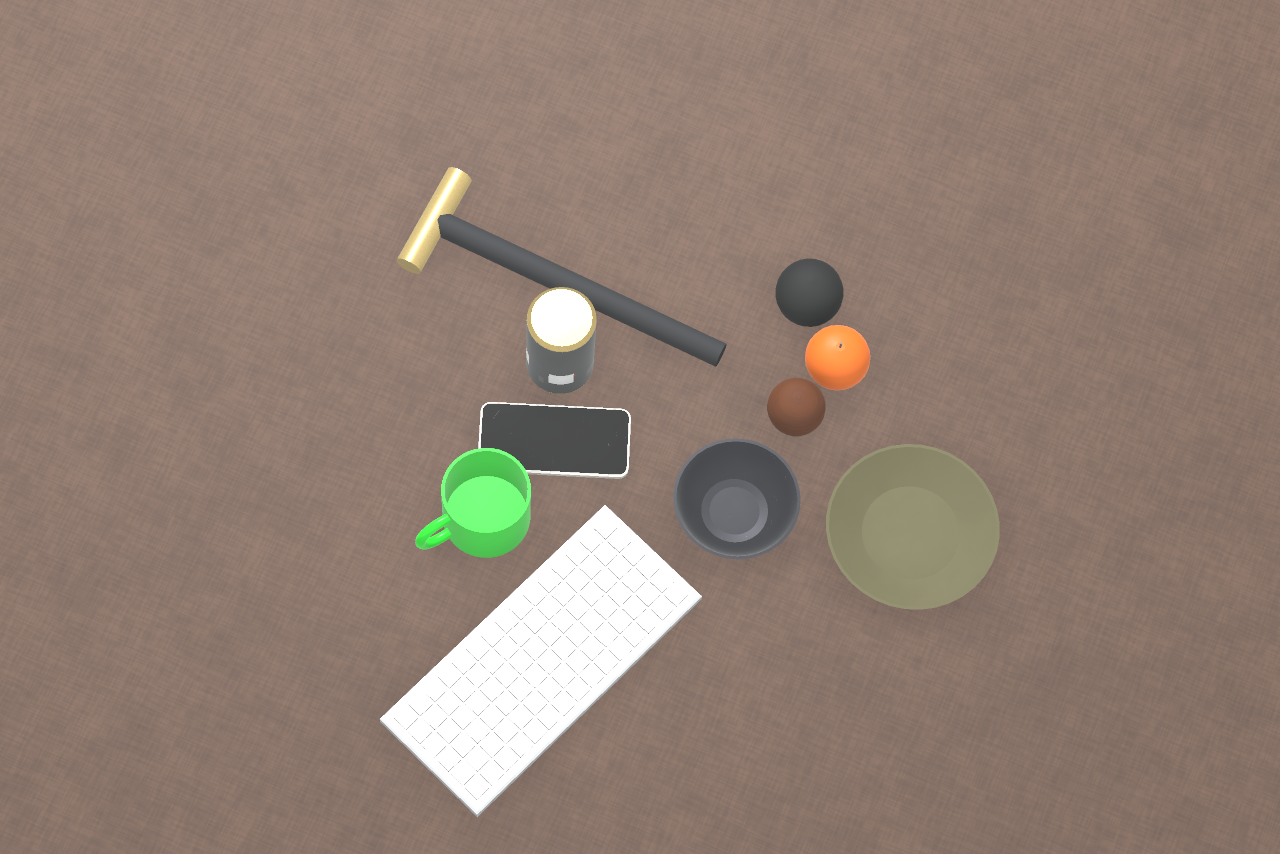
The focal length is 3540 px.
**Question:** depth from camera for the can at (x=560, y=340)
**Answer:** about 3.34 m

**Question:** depth from camera for the spot at pixel (x=581, y=342)
**Answer:** about 3.34 m

**Question:** depth from camera for the spot at pixel (x=333, y=758)
**Answer:** about 3.32 m

